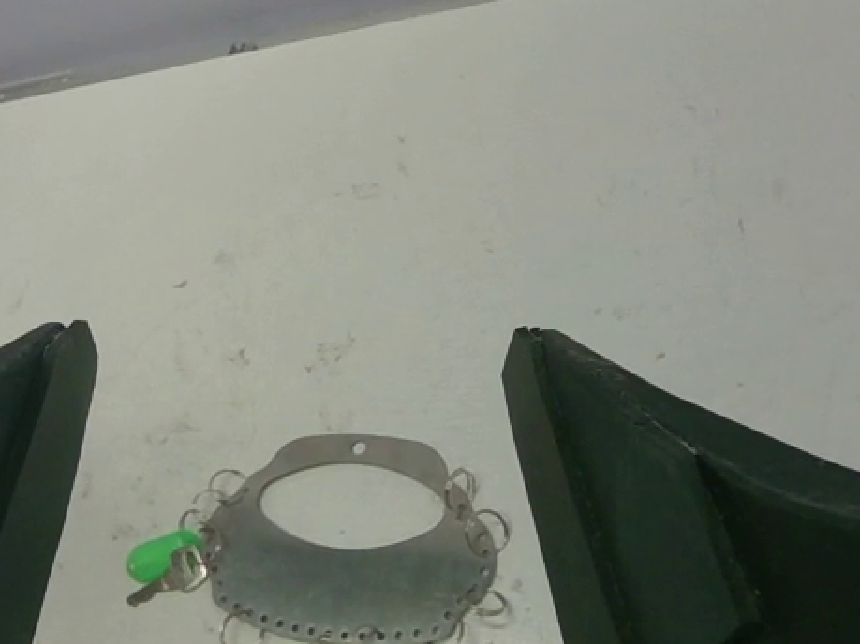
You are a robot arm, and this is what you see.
side offset the green key (cm) = 9.4 left
the green key z-depth (cm) = 48.8
